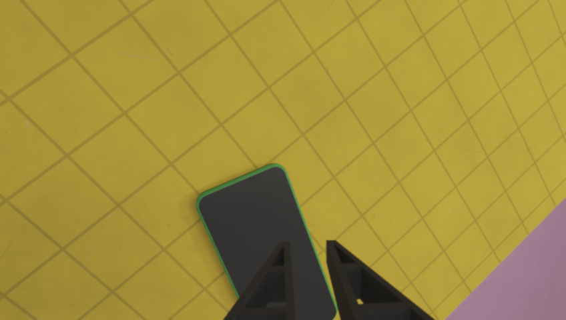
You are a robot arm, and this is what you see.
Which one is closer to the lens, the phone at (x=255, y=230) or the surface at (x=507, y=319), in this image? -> the phone at (x=255, y=230)
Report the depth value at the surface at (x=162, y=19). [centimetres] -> 19.5 centimetres
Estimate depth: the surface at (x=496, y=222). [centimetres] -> 29.9 centimetres
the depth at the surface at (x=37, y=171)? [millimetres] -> 188 millimetres
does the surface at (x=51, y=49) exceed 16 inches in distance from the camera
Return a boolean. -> false
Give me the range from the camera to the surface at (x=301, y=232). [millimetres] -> 234 millimetres
